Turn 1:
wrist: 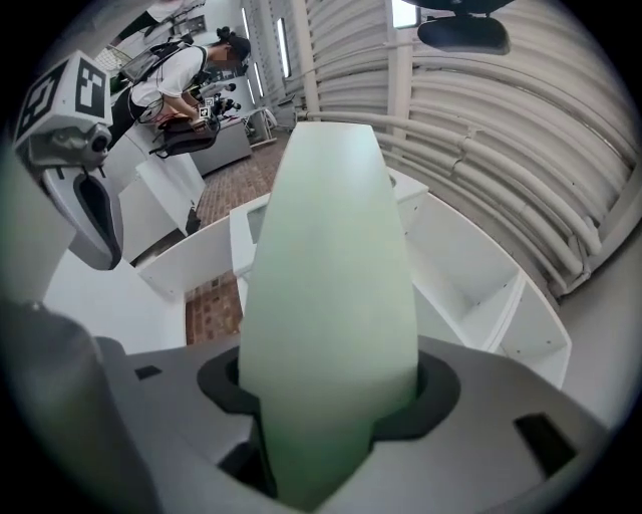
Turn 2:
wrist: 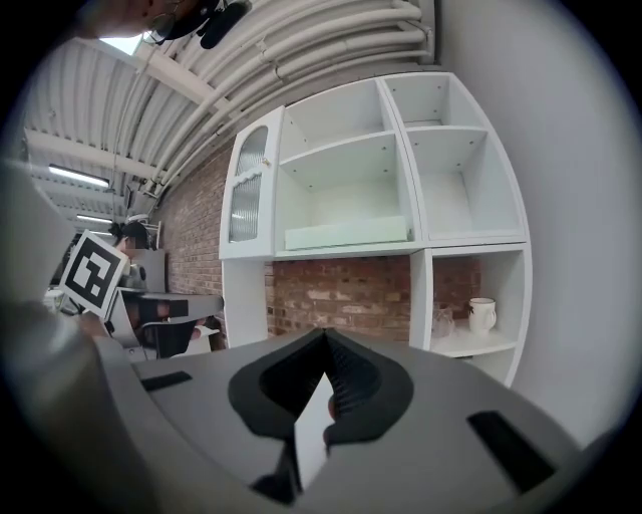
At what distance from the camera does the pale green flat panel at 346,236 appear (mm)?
365mm

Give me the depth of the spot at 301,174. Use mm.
535mm

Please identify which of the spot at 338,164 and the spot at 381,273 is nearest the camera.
The spot at 338,164

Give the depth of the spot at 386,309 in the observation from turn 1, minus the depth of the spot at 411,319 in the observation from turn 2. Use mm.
-405mm

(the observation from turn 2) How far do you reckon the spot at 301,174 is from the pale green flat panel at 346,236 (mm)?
345mm

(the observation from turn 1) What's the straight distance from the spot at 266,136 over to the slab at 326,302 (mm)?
3314mm

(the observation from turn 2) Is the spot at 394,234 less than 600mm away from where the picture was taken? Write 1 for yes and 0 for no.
1

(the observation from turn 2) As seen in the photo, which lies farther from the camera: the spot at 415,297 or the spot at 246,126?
The spot at 246,126

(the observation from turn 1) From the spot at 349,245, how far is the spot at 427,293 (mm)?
273mm

